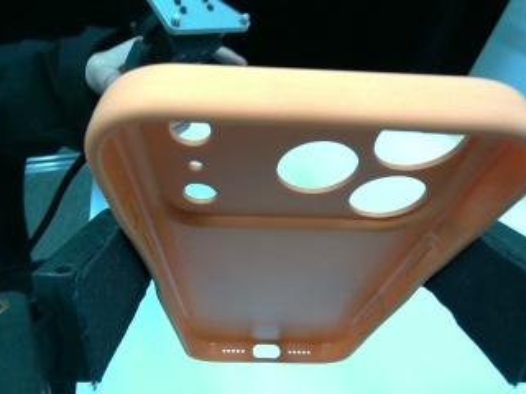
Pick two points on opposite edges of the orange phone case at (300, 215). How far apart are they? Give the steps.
Real span ≈ 7.1 cm
Endpoints: (113, 210), (492, 222)
Apparent span = √((492 − 113)² + (222 − 210)²) = 379 px
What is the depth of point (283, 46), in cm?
115.3
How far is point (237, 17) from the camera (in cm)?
25.0
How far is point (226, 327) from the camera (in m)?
0.152
